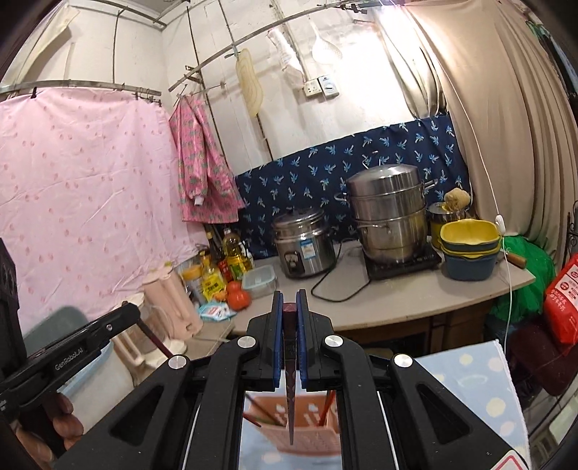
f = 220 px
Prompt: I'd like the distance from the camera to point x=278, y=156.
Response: It's about 117.9 centimetres away.

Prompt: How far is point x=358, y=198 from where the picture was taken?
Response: Approximately 72.2 centimetres.

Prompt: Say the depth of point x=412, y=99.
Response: Around 84.8 centimetres.

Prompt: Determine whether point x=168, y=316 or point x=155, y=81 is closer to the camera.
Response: It's point x=168, y=316.

